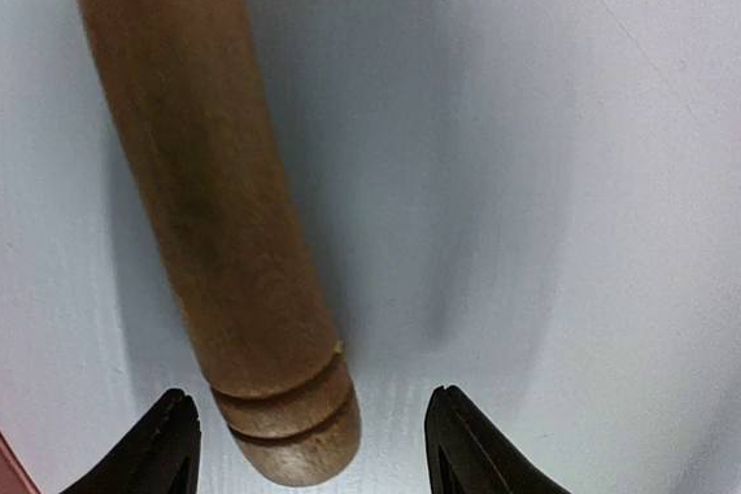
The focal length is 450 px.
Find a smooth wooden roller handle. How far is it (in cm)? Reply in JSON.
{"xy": [210, 196], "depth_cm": 7.7}
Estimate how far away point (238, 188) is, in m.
0.078
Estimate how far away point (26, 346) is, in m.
0.106
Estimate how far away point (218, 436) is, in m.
0.110
